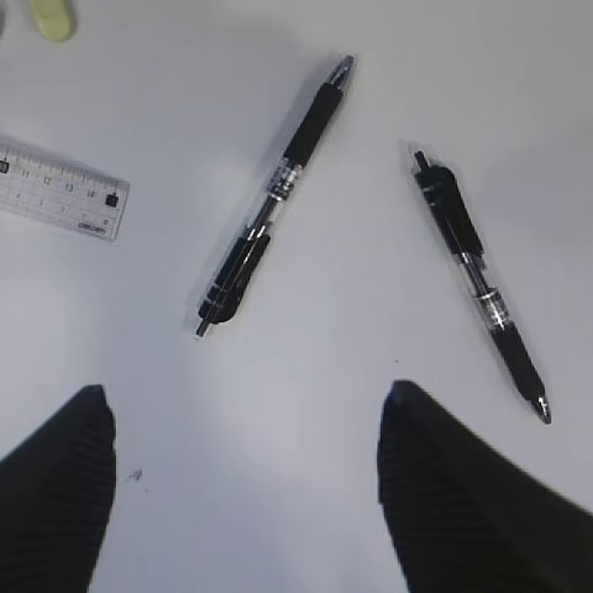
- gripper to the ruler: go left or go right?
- left
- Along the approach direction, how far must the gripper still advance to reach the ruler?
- 17.7 cm
